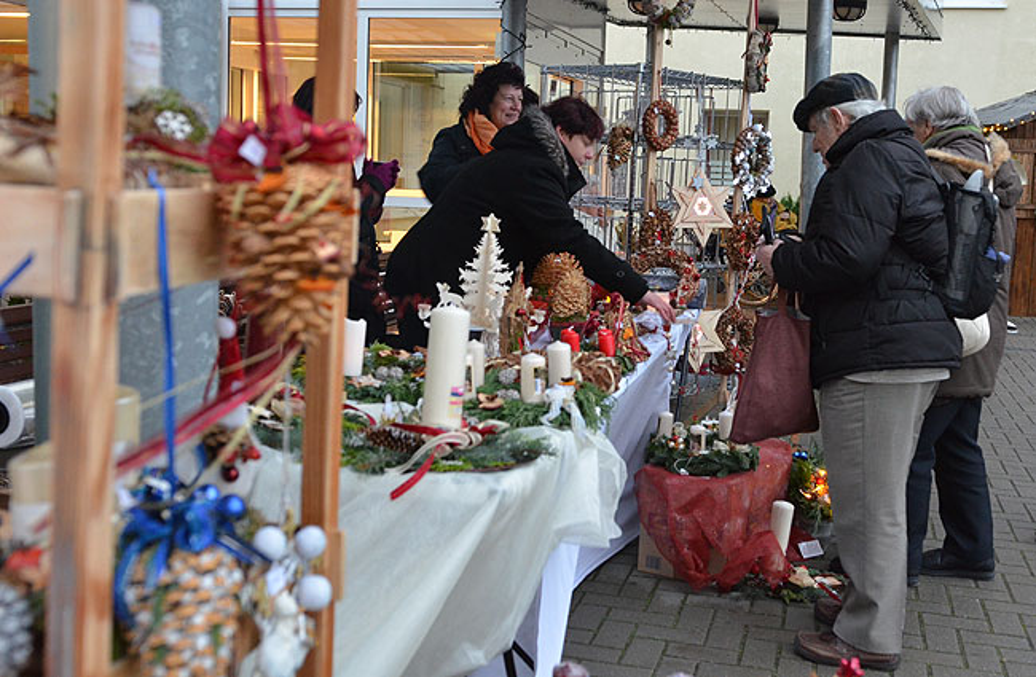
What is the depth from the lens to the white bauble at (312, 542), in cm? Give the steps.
Edge pixels: (310, 525), (310, 560)
True size across the line of sight ≈ 4.6 cm
Size in the image = 560 − 525 = 35 px
Focal length ≈ 1110 px
Depth = focal length × true size ÷ size in the image = 1110 × 4.6 ÷ 35 = 145.9 cm
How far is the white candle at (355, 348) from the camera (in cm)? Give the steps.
Edge pixels: (355, 320), (353, 377)
True size across the line of sight ≈ 16.1 cm
Size in the image = √((355 − 353)² + (377 − 320)²) = 57 px
Depth = focal length × true size ÷ size in the image = 1110 × 16.1 ÷ 57 = 313.5 cm
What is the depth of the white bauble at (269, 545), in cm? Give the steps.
Edge pixels: (251, 543), (288, 543)
True size across the line of sight ≈ 4.4 cm
Size in the image = 288 − 251 = 37 px
Depth = focal length × true size ÷ size in the image = 1110 × 4.4 ÷ 37 = 132.0 cm
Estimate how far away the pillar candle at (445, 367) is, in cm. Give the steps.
Edge pixels: (451, 305), (440, 428)
True size across the line of sight ≈ 29.9 cm
Size in the image = √((451 − 440)² + (428 − 305)²) = 123 px
Depth = focal length × true size ÷ size in the image = 1110 × 29.9 ÷ 123 = 269.8 cm
